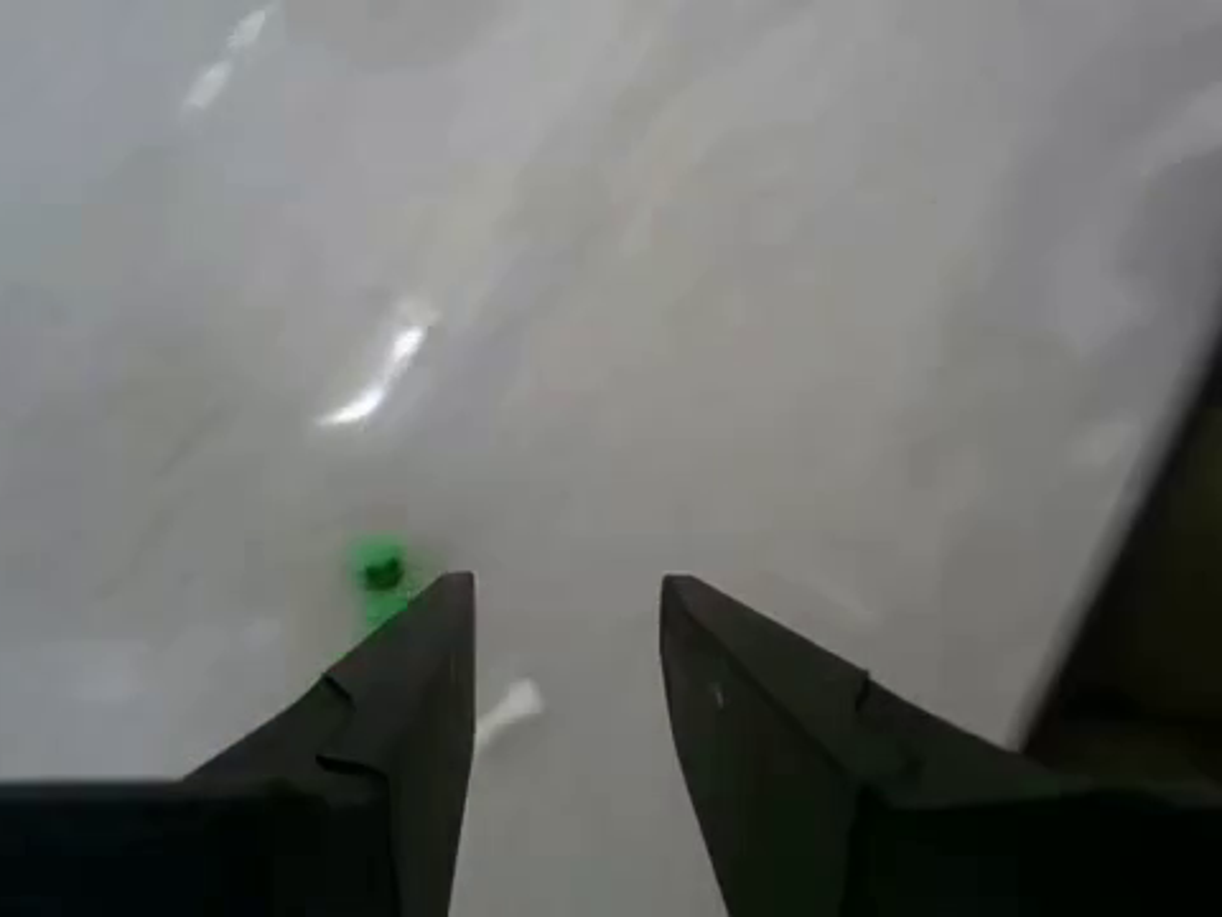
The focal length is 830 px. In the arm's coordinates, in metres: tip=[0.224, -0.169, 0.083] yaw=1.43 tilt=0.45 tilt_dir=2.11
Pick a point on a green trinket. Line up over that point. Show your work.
Green trinket: at (375, 571)
Going straight down, the gripper lands at: (411, 526)
Error right in the picture ~ -0.010 m
Error up in the picture ~ -0.009 m
Picture right, in the arm's axes = (cos(yaw), sin(yaw)) = (cos(1.43), sin(1.43)) = (0.140, 0.990)
Picture up, in the arm's axes = (-sin(yaw), cos(yaw)) = (-0.990, 0.140)
Move = error right * picture right + error up * picture up = -0.010 * (0.140, 0.990) + (-0.009) * (-0.990, 0.140) = (0.008, -0.011) m
Target = tip + move = (0.224, -0.169) + (0.008, -0.011) = (0.232, -0.180) m
Length of the move = sqrt(0.008**2 + (-0.011)**2) = 0.014 m
Lined up to begin with (within 0.02 m)? 0.014 < 0.02, so yes
